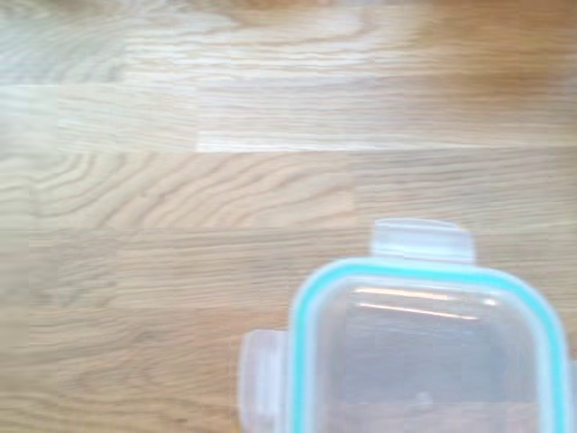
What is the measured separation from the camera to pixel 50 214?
1.144 feet

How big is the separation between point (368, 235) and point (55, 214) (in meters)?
0.200

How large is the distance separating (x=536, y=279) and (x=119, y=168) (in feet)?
0.878

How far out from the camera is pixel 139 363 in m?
0.325

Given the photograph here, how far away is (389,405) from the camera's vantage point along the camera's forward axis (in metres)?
0.311

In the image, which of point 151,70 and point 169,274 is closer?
point 169,274

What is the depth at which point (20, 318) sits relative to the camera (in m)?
0.335

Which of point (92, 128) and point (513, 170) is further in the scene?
point (92, 128)

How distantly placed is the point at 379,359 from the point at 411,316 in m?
0.032

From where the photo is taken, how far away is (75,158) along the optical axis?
14.03 inches

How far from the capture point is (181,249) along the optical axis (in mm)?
339

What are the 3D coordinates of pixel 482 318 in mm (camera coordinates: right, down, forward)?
(109, 58, 318)

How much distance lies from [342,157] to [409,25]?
102 millimetres

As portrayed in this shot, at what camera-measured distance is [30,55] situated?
37.5 centimetres

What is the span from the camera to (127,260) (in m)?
0.339

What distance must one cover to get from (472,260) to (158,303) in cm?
19.3

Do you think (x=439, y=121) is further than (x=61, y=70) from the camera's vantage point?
No

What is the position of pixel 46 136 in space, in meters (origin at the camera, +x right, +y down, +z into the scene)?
(-0.165, -0.055, 0.361)

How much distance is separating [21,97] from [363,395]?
29.6 centimetres

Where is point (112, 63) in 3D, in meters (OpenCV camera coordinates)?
(-0.125, -0.107, 0.370)

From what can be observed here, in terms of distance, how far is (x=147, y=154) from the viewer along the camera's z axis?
354mm
